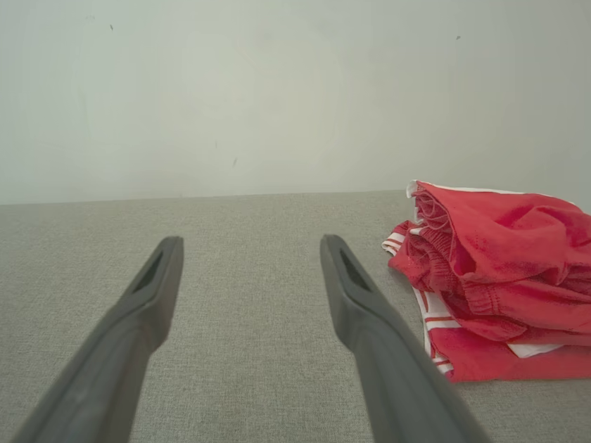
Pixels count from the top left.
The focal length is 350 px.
[request] Let me know the depth of pixel (107, 5). I need it in millimeters.
[reply] 497
[request] Which of these two is further from the camera: pixel (582, 375), pixel (229, 152)?
[reply] pixel (229, 152)
[request] Find the distance between pixel (415, 384) and the camera. I need it in millimeters.
[reply] 68
